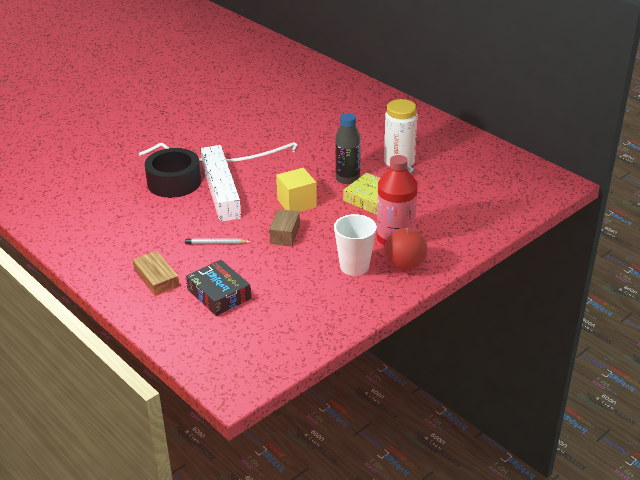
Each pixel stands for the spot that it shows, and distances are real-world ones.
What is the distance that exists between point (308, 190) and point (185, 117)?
44.8cm

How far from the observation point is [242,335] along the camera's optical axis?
1.543 meters

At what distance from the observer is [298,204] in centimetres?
180.5

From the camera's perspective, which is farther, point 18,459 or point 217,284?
point 18,459

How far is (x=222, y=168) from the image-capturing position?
6.097 feet

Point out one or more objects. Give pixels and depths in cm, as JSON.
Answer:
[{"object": "box", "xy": [220, 183], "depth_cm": 181.6}, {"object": "jar", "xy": [400, 130], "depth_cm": 187.1}]

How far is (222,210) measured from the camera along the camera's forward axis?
5.836 ft

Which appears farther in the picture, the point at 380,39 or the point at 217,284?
the point at 380,39

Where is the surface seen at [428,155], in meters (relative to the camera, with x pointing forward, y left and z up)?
(1.972, -0.221, 0.172)

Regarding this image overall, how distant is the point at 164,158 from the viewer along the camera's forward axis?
1.905 meters

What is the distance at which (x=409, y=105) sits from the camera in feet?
6.150

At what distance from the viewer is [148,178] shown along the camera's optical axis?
6.099 feet

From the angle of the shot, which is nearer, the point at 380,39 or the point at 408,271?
the point at 408,271

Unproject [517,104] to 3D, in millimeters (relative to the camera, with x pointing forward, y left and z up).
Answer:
(1949, -397, 273)

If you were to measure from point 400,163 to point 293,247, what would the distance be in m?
0.248

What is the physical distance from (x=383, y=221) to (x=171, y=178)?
423 mm

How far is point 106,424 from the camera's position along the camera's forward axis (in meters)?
1.387

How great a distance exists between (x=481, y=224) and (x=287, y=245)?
360 millimetres
